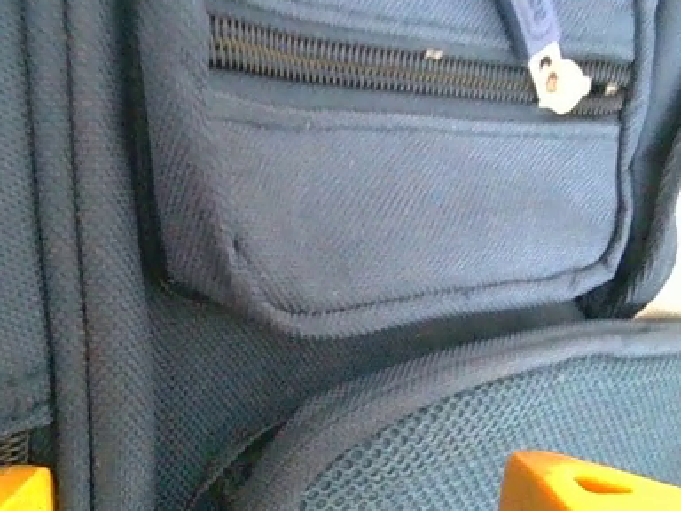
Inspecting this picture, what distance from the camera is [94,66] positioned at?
0.090 m

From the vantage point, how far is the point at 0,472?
8.4cm

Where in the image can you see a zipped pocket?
(399, 169)

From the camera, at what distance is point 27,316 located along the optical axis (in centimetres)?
8.7

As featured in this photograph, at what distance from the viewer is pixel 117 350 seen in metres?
0.094

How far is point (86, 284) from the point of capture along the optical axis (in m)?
0.091

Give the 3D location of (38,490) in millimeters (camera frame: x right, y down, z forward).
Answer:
(-38, 30, 85)

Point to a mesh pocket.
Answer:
[470, 508]

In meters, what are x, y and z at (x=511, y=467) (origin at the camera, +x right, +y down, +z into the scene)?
(0.022, 0.027, 0.093)

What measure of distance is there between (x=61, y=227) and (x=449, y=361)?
78mm

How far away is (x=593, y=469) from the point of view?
0.088 metres

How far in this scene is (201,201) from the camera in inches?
4.05

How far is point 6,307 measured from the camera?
0.279 feet
